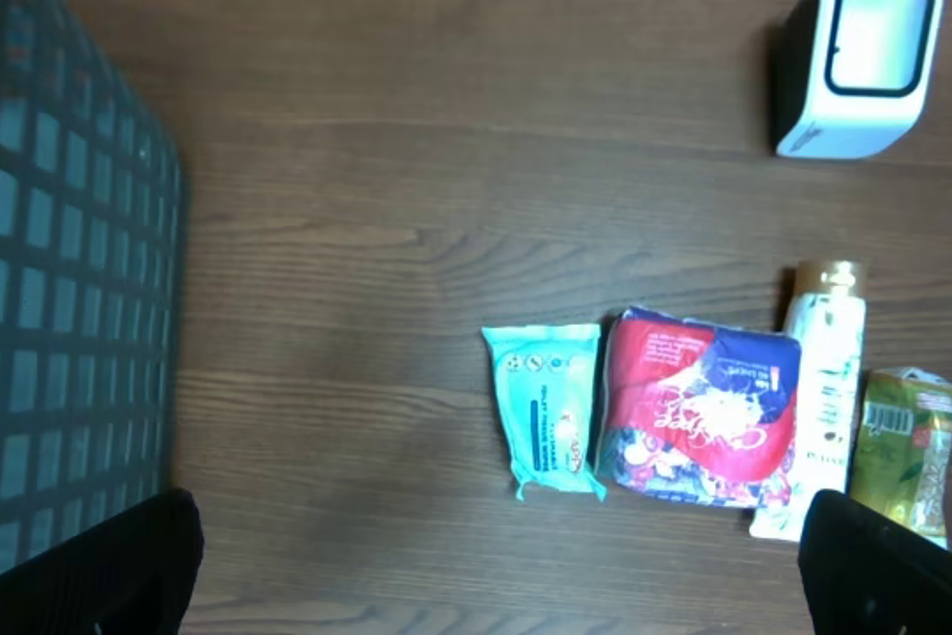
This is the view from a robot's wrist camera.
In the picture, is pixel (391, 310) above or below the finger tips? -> Above
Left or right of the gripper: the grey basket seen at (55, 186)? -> Left
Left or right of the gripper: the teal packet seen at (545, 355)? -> Right
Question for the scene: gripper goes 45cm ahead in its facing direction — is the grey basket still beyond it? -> No
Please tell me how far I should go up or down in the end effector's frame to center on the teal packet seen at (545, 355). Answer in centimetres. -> Down by 14cm
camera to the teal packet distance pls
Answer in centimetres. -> 42cm
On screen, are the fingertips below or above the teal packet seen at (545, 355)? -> Below
